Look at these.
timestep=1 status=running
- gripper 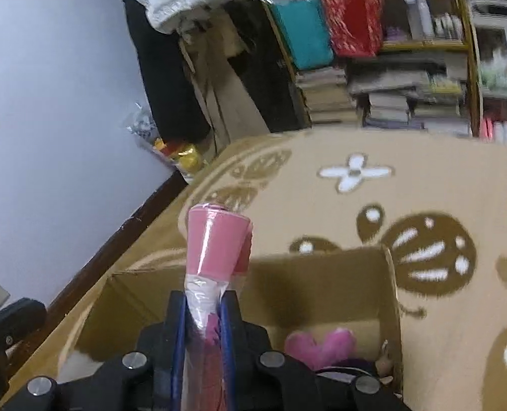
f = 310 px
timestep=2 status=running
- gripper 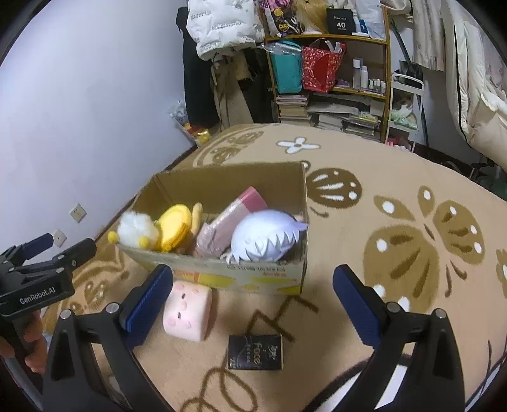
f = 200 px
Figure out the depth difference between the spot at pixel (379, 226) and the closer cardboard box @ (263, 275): My estimate is 8.5 cm.
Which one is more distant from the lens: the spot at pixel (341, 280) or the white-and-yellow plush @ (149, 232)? The white-and-yellow plush @ (149, 232) is further away.
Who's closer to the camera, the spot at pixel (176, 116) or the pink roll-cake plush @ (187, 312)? The pink roll-cake plush @ (187, 312), it seems.
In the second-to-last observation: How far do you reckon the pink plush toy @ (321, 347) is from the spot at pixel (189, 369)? It's about 15.8 cm.
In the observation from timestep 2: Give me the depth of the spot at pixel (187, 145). 134.7 cm or so.
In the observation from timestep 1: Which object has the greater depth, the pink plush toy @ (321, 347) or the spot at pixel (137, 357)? I'd go with the pink plush toy @ (321, 347).
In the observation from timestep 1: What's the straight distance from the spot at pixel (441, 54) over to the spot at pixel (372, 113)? About 36.5 cm apart.
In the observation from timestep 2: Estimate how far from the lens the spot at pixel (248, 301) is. About 24.9 cm from the camera.
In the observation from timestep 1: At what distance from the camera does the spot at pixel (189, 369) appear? It's roughly 10.3 cm from the lens.
